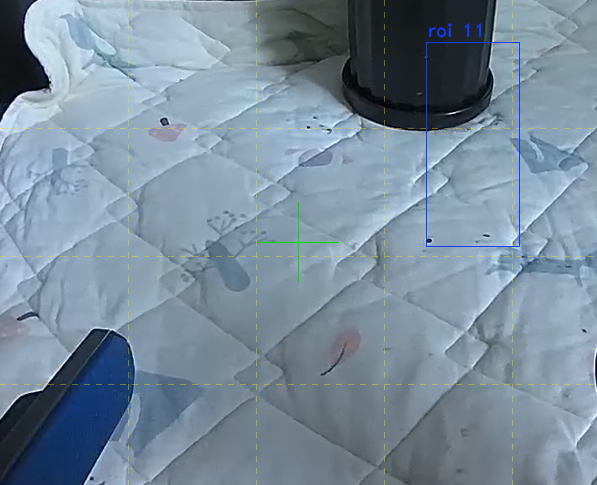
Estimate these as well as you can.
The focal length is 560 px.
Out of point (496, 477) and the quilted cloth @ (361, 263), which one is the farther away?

the quilted cloth @ (361, 263)

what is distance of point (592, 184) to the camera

31.5 centimetres

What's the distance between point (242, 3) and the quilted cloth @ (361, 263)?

25.1 centimetres

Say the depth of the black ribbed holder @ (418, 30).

32.3 centimetres

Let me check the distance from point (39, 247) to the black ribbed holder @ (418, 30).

27.2 centimetres

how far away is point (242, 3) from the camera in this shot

42.1 centimetres

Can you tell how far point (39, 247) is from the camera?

32.3 centimetres

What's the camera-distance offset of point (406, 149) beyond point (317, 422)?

12.2 centimetres

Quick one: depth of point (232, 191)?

34.2 centimetres

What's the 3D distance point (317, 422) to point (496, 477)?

7.9 centimetres

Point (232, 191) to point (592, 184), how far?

22.5 centimetres

